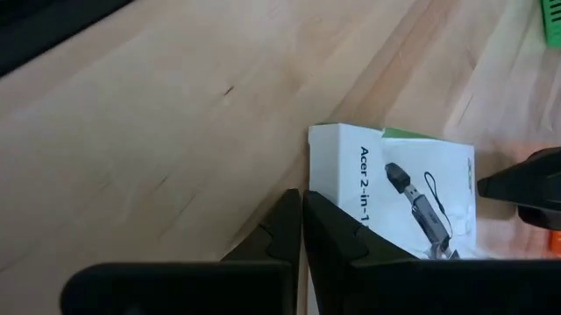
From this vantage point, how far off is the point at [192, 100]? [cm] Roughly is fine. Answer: About 9 centimetres
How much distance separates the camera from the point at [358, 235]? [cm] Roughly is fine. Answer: About 7 centimetres
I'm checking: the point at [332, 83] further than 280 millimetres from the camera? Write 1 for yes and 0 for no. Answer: 0
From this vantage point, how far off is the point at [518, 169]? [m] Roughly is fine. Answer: About 0.18 metres
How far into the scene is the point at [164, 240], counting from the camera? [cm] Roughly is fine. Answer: About 9 centimetres
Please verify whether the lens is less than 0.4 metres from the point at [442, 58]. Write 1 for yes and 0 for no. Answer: 1
